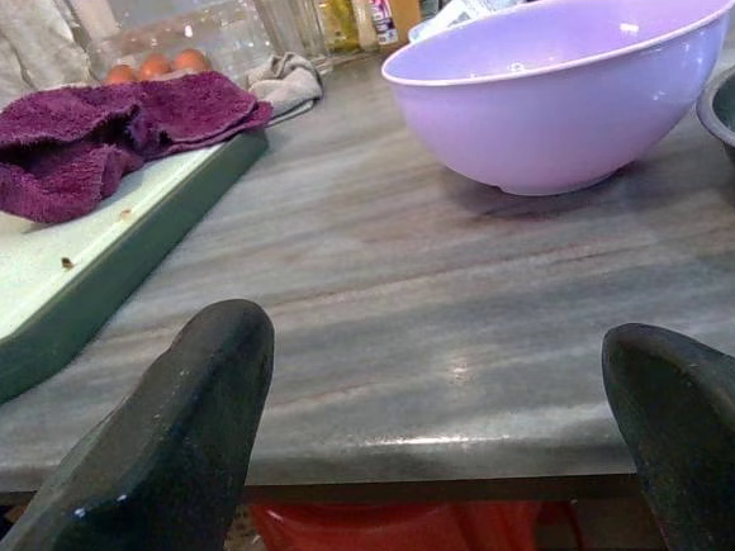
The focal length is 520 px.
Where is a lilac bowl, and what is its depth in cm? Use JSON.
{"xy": [556, 95], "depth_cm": 17.2}
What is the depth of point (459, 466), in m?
0.146
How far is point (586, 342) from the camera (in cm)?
15.8
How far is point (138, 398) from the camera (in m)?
0.066
